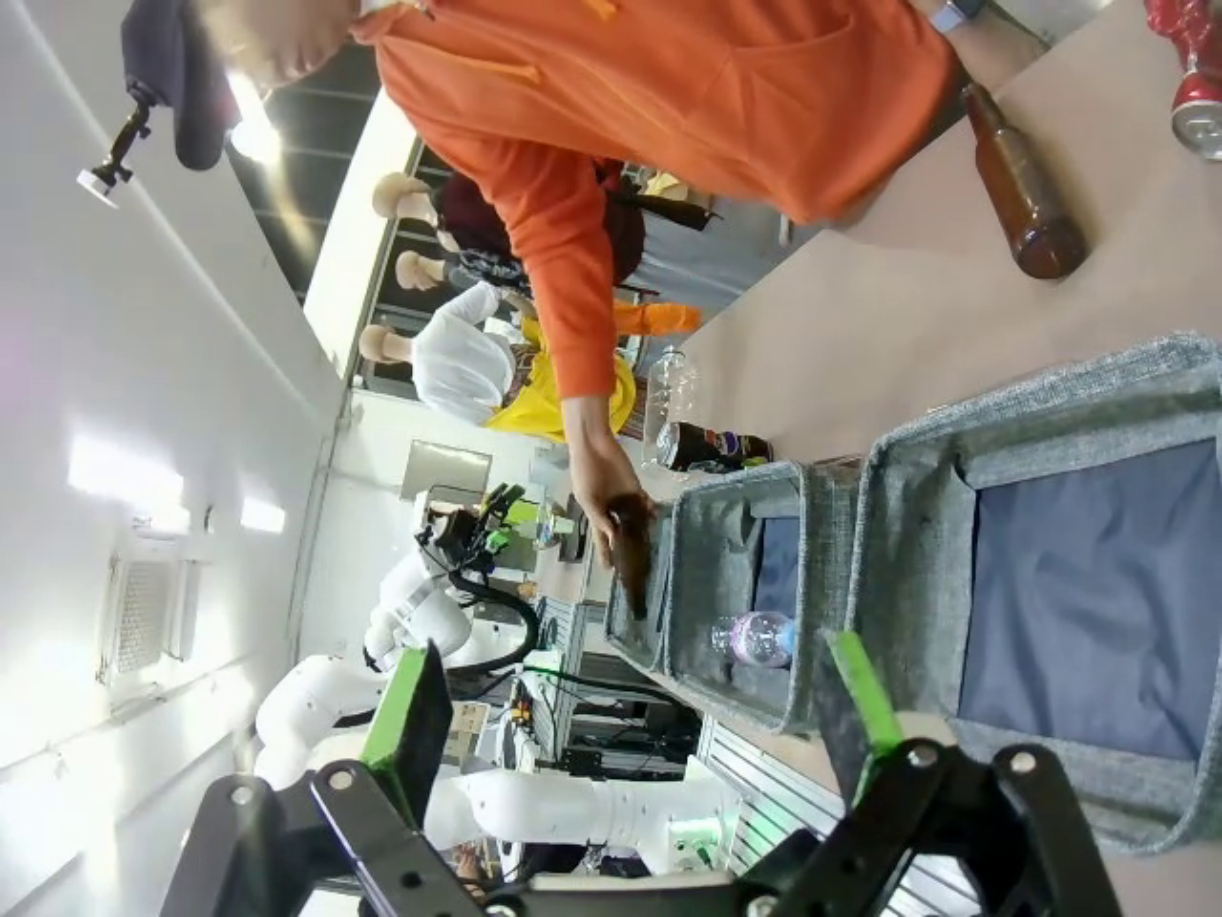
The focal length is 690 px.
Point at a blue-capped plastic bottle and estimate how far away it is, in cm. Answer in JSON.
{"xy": [757, 639], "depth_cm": 64.1}
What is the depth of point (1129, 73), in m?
0.312
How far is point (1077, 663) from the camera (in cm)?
32.2
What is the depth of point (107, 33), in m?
1.368
